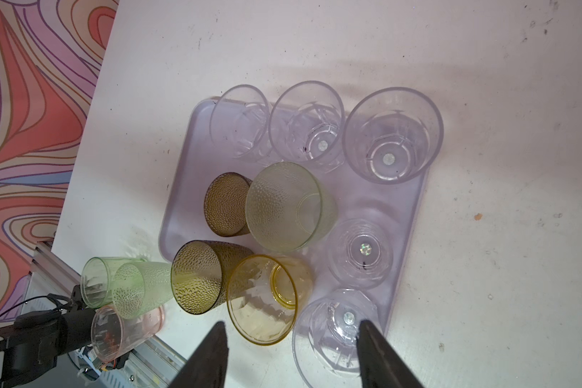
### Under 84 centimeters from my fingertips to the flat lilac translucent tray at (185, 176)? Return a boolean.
true

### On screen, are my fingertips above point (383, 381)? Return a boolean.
true

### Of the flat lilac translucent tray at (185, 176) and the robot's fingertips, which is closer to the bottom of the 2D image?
the robot's fingertips

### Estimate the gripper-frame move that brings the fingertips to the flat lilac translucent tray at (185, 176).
left 17.8 centimeters; down 7.5 centimeters; forward 33.7 centimeters

